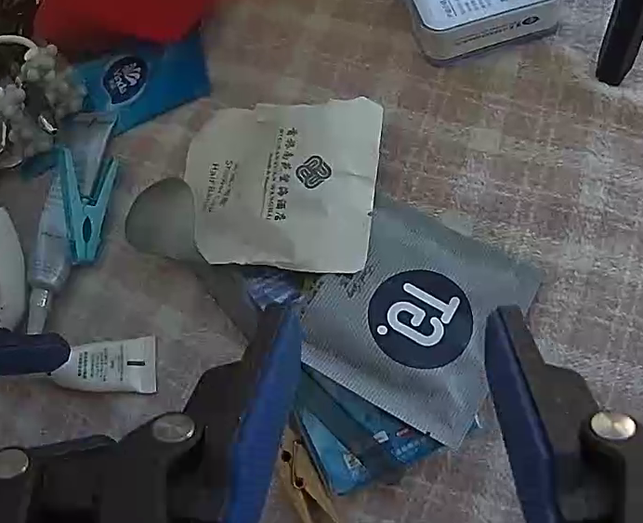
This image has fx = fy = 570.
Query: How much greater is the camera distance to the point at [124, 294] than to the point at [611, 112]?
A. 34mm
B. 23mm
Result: A
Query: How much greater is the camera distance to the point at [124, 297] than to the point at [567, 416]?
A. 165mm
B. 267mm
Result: A
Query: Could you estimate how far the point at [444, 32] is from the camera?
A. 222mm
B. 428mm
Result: A
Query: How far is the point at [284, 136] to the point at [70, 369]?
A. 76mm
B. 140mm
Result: B
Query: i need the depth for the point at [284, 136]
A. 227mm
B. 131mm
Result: A
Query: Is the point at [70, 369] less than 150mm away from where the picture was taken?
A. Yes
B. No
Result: B
